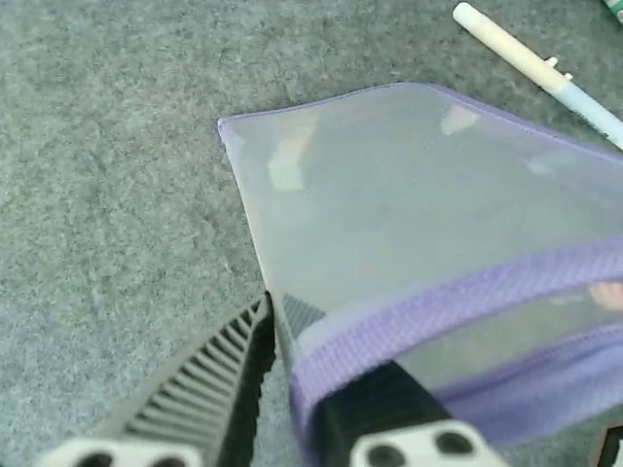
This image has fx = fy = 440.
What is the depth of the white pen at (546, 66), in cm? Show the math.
Actual span ~ 2.0 cm
Edge pixels: (535, 83), (554, 57)
Apparent span = sqrt((554 - 535)**2 + (83 - 57)**2) = 32 px
Distance = focal length * actual span / apparent span = 440 * 2.0 / 32 = 27.5 cm
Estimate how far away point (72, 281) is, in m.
0.270
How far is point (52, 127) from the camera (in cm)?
27.3
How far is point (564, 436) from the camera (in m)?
0.271
